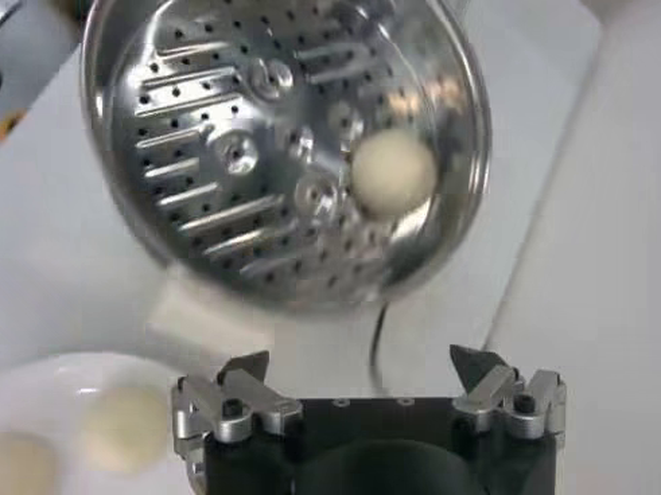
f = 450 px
Input: I'd like to know how much farther the spot at pixel 527,147 is than the steamer at 287,136 from where the camera is.
1) 18.3 inches
2) 10.8 inches
Output: 2)
Input: Camera-to-spot at pixel 357,176 range?
1) 141.1 inches
2) 30.9 inches
3) 14.5 inches
4) 66.1 inches
Output: 3)
Input: How far apart, point to point, are the spot at pixel 527,147 and the steamer at 287,136?
1) 17.0 inches
2) 28.6 inches
Output: 1)
Input: Between the spot at pixel 260,338 and the spot at pixel 407,408, which is further from where the shot was taken?
1) the spot at pixel 407,408
2) the spot at pixel 260,338
Output: 2)
Input: Where along the depth axis is the spot at pixel 201,233, counting from the camera?
1) 13.6 inches
2) 62.6 inches
3) 29.2 inches
4) 134.1 inches
Output: 1)
Input: If I drew a straight line from the spot at pixel 267,237 to the spot at pixel 407,408, how long would it be?
1) 9.1 inches
2) 2.3 inches
3) 4.5 inches
4) 1.1 inches
Output: 1)
